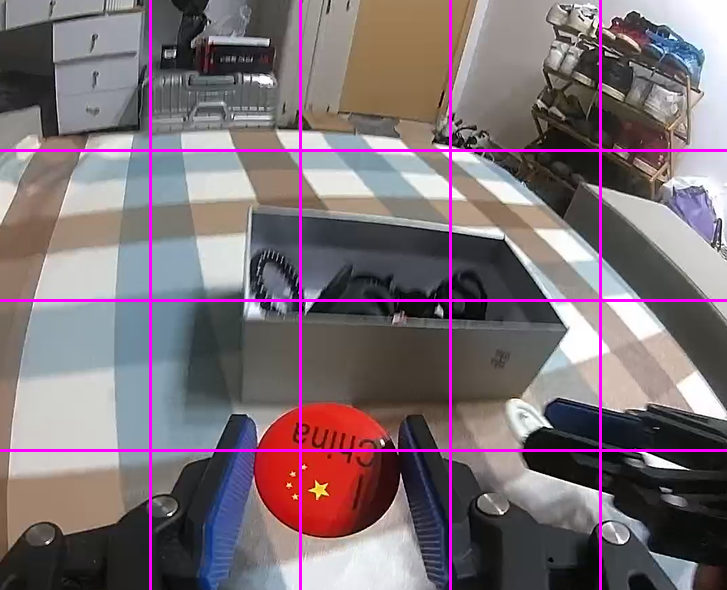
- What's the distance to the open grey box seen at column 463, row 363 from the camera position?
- Approx. 223 mm
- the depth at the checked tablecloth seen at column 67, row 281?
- Approx. 247 mm
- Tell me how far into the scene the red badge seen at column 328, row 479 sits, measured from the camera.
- Approx. 104 mm
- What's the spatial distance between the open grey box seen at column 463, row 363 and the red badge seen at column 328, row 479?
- Approx. 136 mm
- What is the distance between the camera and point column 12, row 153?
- Approx. 323 mm
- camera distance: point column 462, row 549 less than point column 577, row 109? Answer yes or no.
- Yes
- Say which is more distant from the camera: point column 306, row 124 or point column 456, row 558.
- Point column 306, row 124
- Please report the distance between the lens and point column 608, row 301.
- Approx. 405 mm
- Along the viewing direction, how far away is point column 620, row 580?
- Approx. 51 mm
